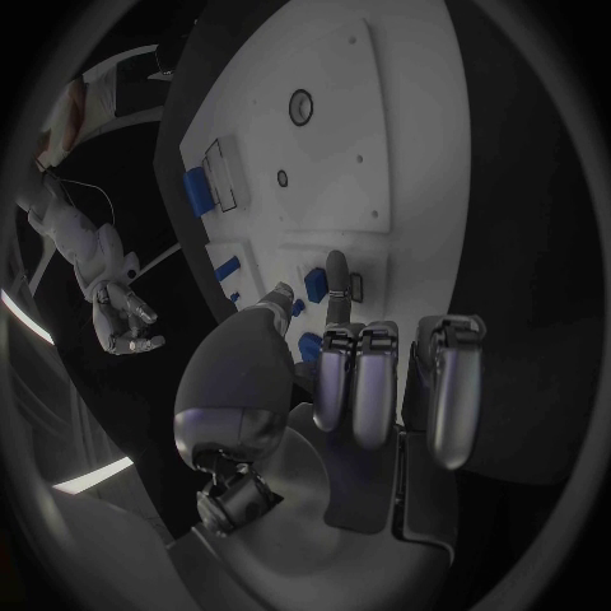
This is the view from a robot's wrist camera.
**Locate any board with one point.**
(382, 154)

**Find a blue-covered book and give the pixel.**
No blue-covered book in view

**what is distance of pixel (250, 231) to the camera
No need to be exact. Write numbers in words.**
Twenty-one centimetres

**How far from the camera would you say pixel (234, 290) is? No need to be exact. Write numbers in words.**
Thirty-one centimetres

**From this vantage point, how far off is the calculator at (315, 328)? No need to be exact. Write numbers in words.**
Not in frame

